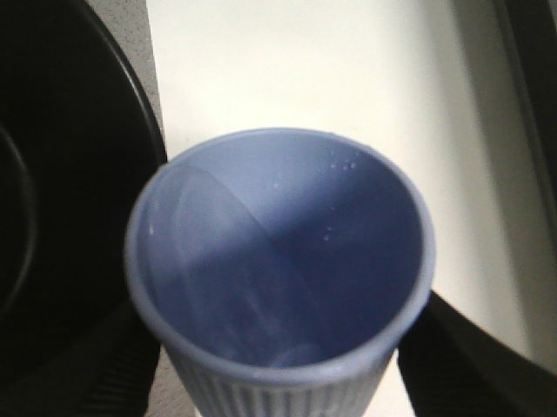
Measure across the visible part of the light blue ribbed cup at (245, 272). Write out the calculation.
Real span ≈ 7.4 cm
Endpoints: (126, 272), (433, 272)
Apparent span = 433 − 126 = 307 px
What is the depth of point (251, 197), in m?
0.152
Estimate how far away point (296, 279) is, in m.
0.171
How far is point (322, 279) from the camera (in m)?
0.165
